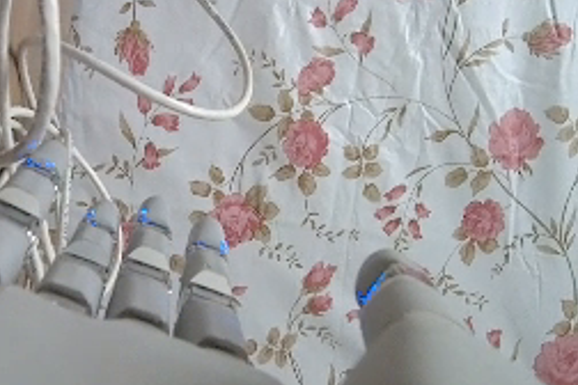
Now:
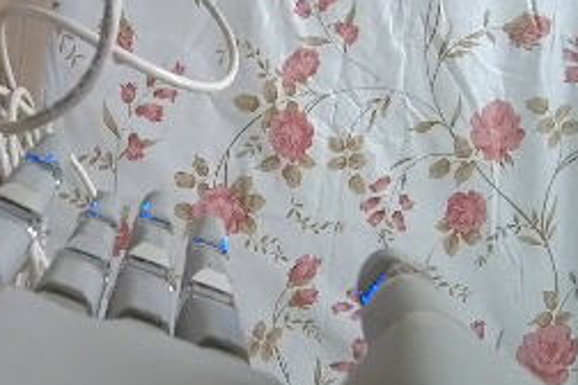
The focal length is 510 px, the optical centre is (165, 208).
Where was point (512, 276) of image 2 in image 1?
[530, 285]
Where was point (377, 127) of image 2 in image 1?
[393, 136]
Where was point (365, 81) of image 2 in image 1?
[381, 90]
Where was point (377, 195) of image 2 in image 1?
[392, 204]
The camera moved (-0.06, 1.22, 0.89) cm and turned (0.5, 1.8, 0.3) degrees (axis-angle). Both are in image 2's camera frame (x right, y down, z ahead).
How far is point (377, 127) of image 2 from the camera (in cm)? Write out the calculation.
In image 1: (393, 136)
Lens distortion: small, but non-square pixels can throw off triangulation
Depth by eye ≈ 54.1 cm
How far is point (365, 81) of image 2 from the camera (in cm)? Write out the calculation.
In image 1: (381, 90)
Lens distortion: small, but non-square pixels can throw off triangulation
Depth by eye ≈ 53.0 cm
